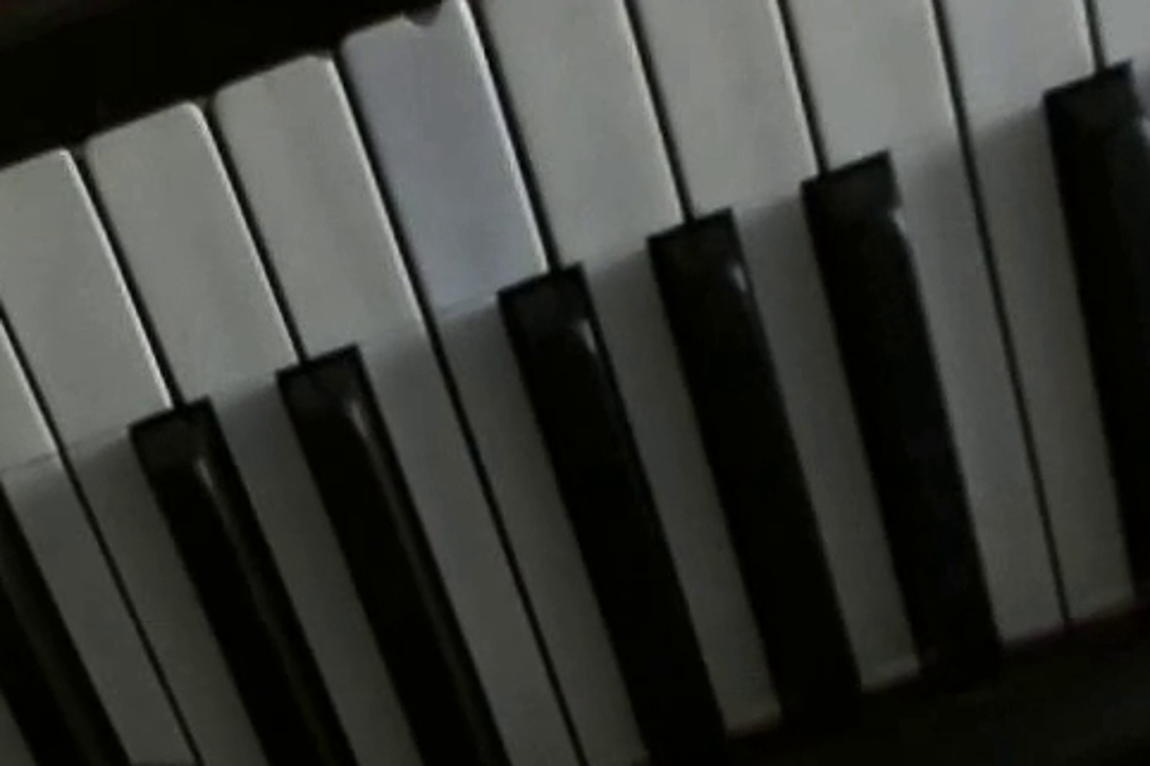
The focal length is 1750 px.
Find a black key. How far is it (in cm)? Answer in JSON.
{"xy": [545, 306], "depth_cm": 30.0}
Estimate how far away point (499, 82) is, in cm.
28.9
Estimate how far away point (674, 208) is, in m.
0.297
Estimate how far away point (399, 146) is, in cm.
29.3
